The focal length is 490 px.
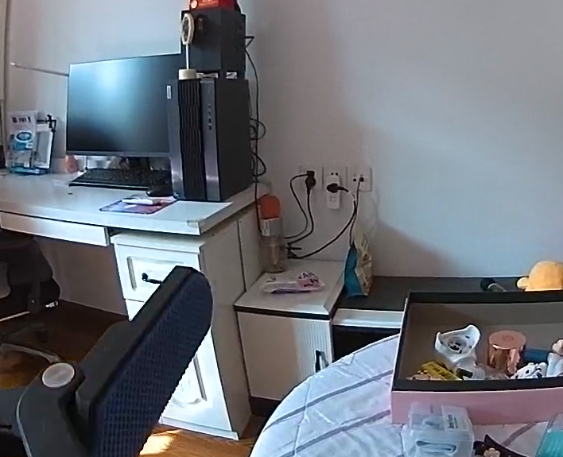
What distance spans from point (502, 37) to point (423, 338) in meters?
1.19

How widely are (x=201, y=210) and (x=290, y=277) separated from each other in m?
0.41

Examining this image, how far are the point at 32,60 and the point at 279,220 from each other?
145.1cm

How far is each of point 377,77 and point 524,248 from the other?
779 mm

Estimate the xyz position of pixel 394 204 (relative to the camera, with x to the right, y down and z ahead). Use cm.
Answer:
(38.1, -7.9, 163.8)

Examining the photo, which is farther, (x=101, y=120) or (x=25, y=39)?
(x=25, y=39)

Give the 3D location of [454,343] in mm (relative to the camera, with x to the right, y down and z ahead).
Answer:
(206, 150, 574)

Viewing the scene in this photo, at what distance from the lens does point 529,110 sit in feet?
4.65

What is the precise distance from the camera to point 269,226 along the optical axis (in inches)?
65.17

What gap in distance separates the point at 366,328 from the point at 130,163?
107.7 cm

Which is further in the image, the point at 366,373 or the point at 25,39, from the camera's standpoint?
the point at 25,39

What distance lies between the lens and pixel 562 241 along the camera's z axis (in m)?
1.49

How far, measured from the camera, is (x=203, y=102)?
1.40 m

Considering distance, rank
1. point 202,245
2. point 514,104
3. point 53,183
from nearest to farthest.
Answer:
point 202,245 → point 514,104 → point 53,183

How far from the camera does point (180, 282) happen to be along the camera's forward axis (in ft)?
0.35

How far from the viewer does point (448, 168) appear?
5.084 feet

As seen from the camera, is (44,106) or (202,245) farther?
(44,106)

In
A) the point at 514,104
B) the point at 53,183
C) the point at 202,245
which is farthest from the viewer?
the point at 53,183

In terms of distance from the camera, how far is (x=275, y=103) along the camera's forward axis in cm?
168.0

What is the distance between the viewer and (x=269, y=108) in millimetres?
1691

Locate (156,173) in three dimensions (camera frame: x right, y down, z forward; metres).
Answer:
(-0.465, -0.183, 1.763)

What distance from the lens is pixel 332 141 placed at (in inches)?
64.88

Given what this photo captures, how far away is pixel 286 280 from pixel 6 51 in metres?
1.82
